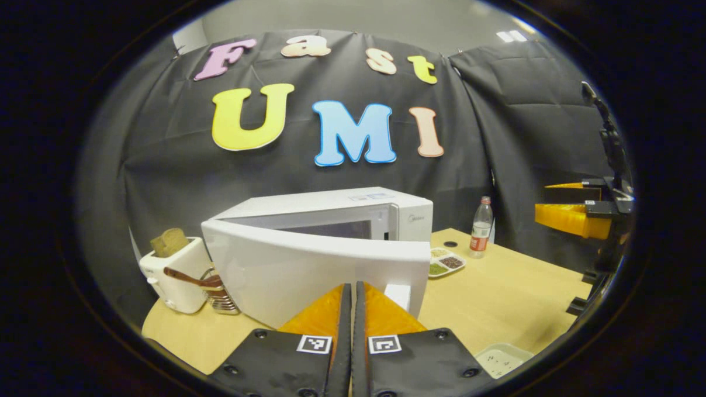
Between point (374, 69) and point (445, 76), which is at greater depth?
a: point (374, 69)
b: point (445, 76)
b

Depth to point (305, 112), please.
a: 1.269m
b: 2.455m
c: 0.656m
d: 4.750m
c

Estimate how far point (435, 67) lies from point (374, 69) in the physical scene.
a: 0.882m
b: 0.551m
b

In this picture, how far from the camera is point (416, 179)?
a: 0.386m
b: 0.846m
b

Give me the range from the camera to point (392, 100).
a: 0.788m
b: 0.485m
a

What's nearer the camera in this picture, point (343, 252) or point (435, 67)?
a: point (343, 252)
b: point (435, 67)
a

Q: distance between point (416, 179) and point (343, 252)?
a: 0.535m
b: 0.368m
c: 0.254m
d: 0.777m
d

